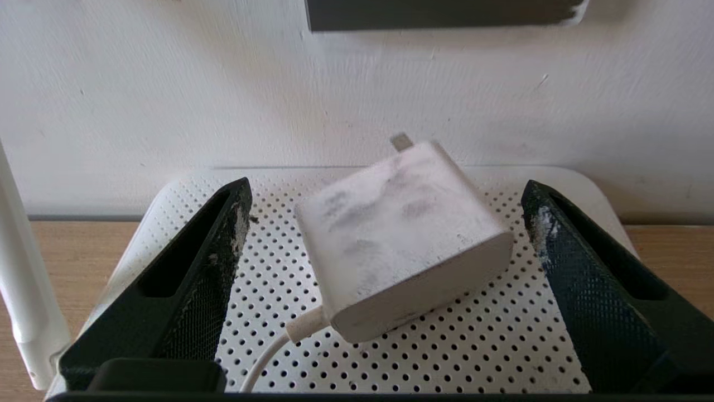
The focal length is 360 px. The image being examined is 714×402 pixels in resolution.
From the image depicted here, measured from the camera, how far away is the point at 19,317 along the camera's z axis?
6.10 inches

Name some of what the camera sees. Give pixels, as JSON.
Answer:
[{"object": "dark grey wall socket", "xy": [440, 13]}, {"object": "white router", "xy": [501, 345]}, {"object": "white adapter", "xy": [401, 235]}]
